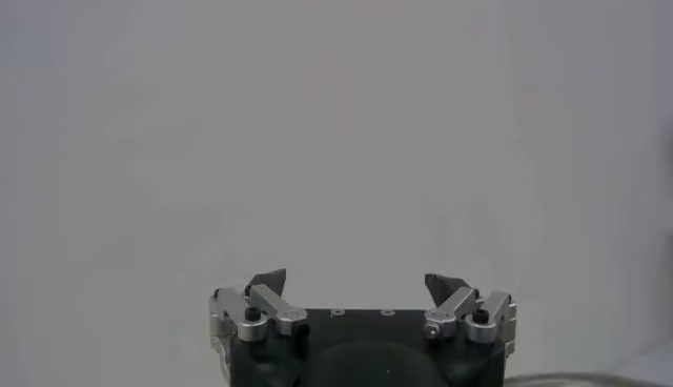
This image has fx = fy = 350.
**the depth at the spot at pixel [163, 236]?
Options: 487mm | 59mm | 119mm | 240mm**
487mm

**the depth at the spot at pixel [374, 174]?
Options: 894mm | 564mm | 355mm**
564mm

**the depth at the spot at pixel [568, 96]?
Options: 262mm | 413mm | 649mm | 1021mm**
649mm

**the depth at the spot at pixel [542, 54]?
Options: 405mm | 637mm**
637mm

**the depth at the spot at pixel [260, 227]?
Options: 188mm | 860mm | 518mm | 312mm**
518mm

